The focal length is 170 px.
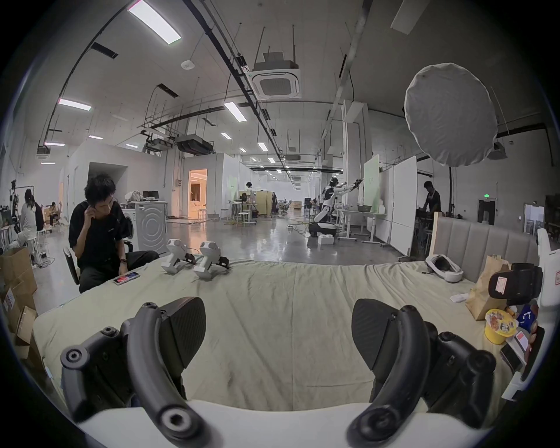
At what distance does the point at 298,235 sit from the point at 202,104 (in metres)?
5.404

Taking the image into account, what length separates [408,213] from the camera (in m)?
2.322

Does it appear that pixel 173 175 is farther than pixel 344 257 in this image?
Yes

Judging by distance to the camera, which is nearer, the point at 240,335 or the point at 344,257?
the point at 240,335

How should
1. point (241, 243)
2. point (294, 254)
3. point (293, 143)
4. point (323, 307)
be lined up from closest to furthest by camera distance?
point (323, 307)
point (294, 254)
point (241, 243)
point (293, 143)

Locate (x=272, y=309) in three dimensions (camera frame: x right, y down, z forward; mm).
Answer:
(-24, 295, 531)

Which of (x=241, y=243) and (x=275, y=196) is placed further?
(x=275, y=196)

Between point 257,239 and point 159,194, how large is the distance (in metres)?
5.362

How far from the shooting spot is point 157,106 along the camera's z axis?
411.9 centimetres

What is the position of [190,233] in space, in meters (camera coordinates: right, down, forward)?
(-2.466, 0.237, 4.132)

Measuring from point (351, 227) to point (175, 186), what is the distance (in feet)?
23.573

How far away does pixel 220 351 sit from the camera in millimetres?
317

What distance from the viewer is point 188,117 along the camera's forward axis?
410.0 cm

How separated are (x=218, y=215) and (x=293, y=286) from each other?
6537 millimetres

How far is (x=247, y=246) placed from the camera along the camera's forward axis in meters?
3.304

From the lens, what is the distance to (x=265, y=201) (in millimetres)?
6884

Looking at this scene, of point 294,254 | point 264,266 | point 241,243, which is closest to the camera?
point 264,266

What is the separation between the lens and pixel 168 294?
20.80 inches

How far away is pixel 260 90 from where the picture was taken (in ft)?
8.854

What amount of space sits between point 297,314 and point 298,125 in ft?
24.901

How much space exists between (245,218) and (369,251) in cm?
449.2

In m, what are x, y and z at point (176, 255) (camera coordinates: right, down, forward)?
(-0.573, 0.169, 0.794)

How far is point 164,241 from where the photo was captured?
2.192 meters
